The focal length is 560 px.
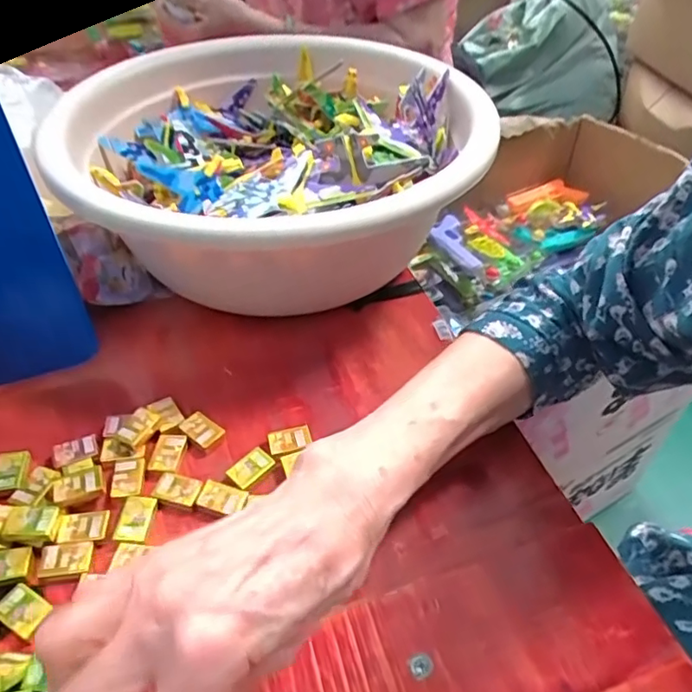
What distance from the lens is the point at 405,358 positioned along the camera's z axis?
39.6 cm

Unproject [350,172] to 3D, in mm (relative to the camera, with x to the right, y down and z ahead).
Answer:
(3, -115, 369)

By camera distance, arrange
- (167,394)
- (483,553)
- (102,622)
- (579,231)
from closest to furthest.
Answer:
(102,622), (483,553), (167,394), (579,231)

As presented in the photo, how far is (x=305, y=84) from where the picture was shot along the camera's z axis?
518 millimetres

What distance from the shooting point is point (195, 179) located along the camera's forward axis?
1.408ft

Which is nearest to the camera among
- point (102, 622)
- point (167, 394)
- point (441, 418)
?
point (102, 622)

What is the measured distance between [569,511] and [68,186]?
1.129 feet

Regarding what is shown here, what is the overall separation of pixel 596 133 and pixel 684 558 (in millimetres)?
761

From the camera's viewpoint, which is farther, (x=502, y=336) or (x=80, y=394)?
(x=80, y=394)

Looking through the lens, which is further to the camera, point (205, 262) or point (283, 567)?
point (205, 262)

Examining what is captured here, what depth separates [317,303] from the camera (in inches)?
15.67

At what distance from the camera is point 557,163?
2.999ft

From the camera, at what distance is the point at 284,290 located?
36.3cm

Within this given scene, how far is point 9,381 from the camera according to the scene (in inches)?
14.46

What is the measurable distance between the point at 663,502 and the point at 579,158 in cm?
67.5

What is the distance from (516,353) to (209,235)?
6.92 inches

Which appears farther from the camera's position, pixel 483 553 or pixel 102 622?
pixel 483 553

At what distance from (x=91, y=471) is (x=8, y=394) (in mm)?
104

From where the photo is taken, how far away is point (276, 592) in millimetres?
198

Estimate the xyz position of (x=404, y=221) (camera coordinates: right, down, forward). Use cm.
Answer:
(3.4, -7.3, 32.7)

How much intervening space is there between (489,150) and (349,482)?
0.259 m

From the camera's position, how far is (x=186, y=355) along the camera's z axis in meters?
0.402

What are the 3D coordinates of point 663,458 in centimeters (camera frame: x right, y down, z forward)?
(61.3, 21.6, 107.9)
